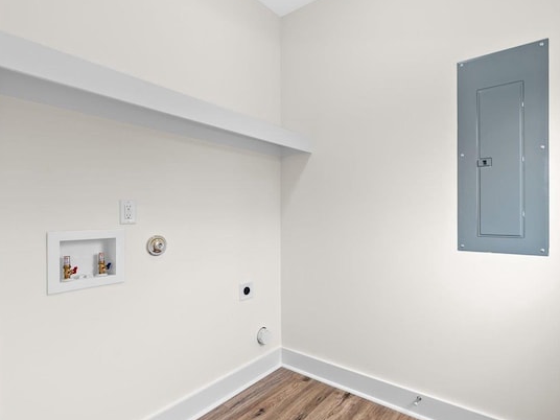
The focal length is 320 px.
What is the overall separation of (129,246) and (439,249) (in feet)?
5.09

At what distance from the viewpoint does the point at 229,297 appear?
201cm

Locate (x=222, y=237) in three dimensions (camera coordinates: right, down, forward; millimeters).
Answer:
(-345, 167, 1970)

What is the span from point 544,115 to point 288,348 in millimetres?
2035

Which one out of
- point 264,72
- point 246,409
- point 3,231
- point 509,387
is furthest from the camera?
point 264,72

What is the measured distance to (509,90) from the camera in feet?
4.78

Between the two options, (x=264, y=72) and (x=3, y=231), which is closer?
(x=3, y=231)

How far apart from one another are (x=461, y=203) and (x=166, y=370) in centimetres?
173

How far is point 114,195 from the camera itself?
4.92 ft

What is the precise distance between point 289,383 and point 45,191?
5.68 ft

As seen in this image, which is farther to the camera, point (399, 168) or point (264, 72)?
point (264, 72)

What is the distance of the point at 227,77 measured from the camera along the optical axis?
2.02 meters

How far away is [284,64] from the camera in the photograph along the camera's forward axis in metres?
2.36

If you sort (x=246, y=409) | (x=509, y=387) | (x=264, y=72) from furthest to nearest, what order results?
(x=264, y=72) > (x=246, y=409) > (x=509, y=387)

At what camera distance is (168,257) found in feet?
5.59

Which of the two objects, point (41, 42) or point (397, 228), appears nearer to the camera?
point (41, 42)

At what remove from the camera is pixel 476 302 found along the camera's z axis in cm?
155

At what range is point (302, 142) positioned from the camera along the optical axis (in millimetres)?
2110

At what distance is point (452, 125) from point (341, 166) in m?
0.68

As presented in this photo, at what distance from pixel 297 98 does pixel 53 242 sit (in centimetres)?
166

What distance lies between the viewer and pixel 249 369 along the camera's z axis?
2.10m

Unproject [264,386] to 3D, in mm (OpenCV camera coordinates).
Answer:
(-93, 1130, 2082)

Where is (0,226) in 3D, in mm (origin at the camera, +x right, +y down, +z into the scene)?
(-987, 58, 1212)
